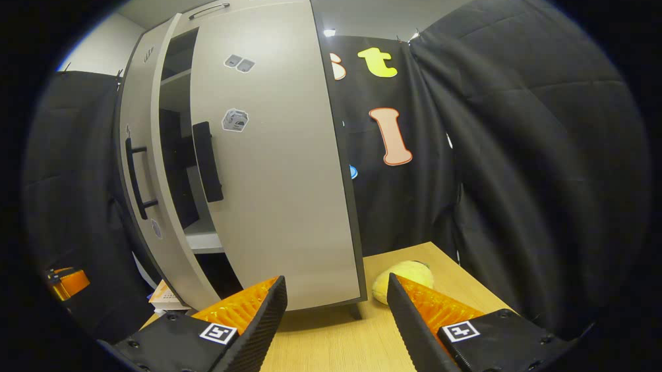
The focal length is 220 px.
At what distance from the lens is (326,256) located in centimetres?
37.1

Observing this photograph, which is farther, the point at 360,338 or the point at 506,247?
the point at 506,247

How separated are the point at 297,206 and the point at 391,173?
0.679 meters

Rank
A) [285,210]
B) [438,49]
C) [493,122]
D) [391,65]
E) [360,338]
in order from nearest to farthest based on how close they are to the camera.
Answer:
[285,210] < [360,338] < [493,122] < [438,49] < [391,65]

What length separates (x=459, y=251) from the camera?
3.072 ft

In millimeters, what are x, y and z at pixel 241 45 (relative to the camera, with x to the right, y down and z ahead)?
(-155, -276, 260)

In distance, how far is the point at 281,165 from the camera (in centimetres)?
32.3

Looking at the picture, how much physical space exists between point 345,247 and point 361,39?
1240 millimetres

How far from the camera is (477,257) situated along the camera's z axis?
805 millimetres

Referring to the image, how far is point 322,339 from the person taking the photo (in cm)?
42.0

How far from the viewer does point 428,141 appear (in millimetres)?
958

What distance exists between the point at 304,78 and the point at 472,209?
969 millimetres

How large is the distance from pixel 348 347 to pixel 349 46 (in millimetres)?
1425

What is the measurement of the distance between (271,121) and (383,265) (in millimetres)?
794

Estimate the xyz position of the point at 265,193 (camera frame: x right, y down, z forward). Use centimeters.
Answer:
(-10.4, 1.4, 32.0)

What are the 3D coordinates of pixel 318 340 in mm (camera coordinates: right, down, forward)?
(-37, 469, 416)

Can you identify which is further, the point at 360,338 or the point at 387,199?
the point at 387,199

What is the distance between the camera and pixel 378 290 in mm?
558

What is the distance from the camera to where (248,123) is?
293 millimetres

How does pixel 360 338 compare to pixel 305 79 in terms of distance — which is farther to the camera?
pixel 360 338

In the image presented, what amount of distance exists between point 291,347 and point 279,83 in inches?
26.95

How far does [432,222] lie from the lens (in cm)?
99.5

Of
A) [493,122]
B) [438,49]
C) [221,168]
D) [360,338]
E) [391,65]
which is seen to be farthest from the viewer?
[391,65]
